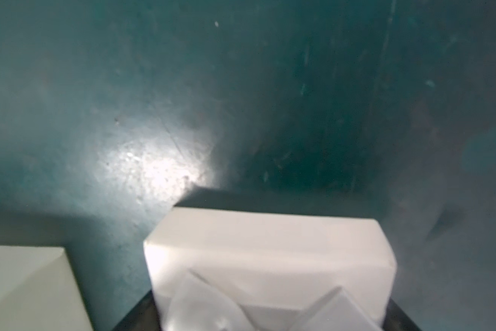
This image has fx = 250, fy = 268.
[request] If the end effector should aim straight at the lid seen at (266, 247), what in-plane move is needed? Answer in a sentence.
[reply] For the TCP to aim directly at the lid seen at (266, 247), the required in-plane correction is 0.1 cm to the right and 3.6 cm up.
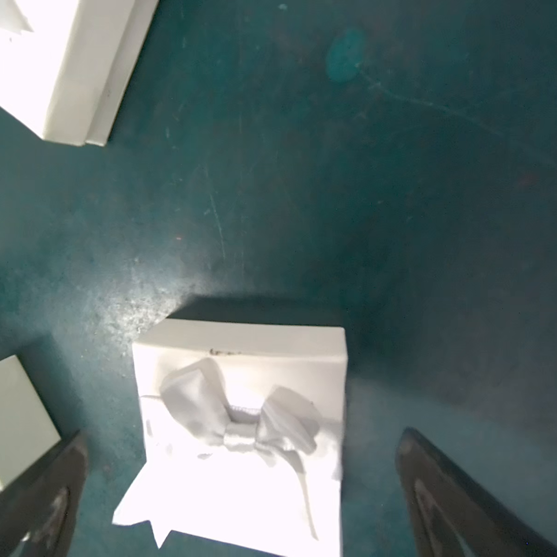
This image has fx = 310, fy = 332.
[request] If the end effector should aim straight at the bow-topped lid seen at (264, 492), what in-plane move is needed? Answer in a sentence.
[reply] For the TCP to aim directly at the bow-topped lid, the required in-plane correction is 0.9 cm to the right and 2.6 cm down.
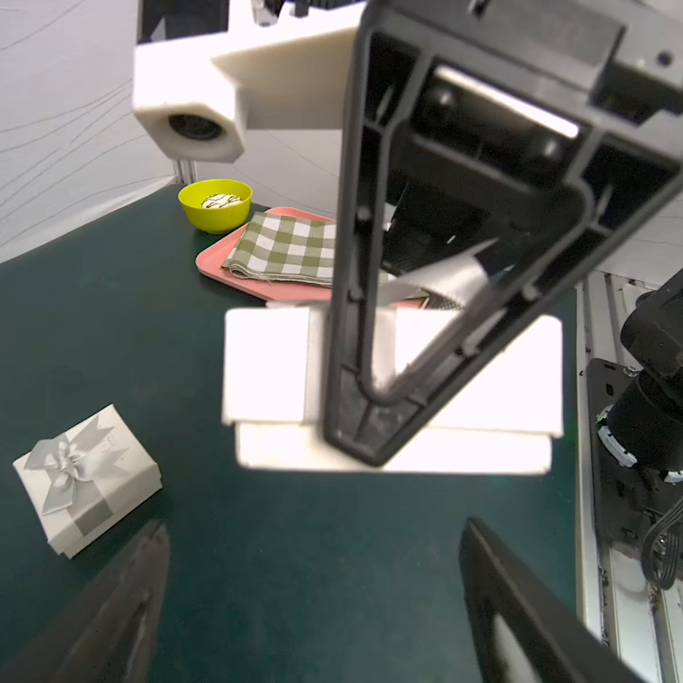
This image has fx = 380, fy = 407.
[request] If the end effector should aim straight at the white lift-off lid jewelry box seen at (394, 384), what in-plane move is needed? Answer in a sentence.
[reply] For the TCP to aim directly at the white lift-off lid jewelry box seen at (394, 384), the required in-plane correction is 1.8 cm to the right and 4.0 cm up.
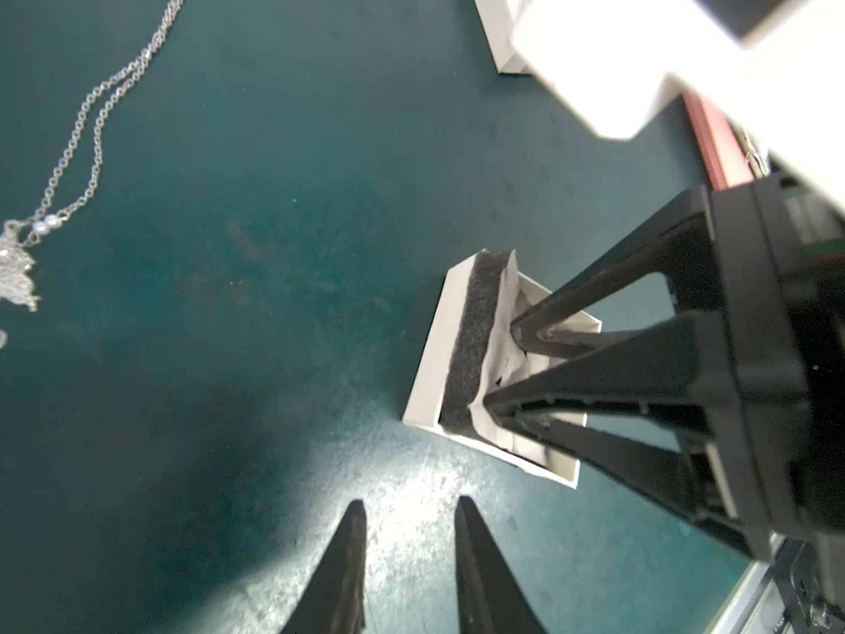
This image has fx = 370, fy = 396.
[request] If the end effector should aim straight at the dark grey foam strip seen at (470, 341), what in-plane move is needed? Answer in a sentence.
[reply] For the TCP to aim directly at the dark grey foam strip seen at (470, 341), the required in-plane correction is 2.4 cm to the right and 1.1 cm up.
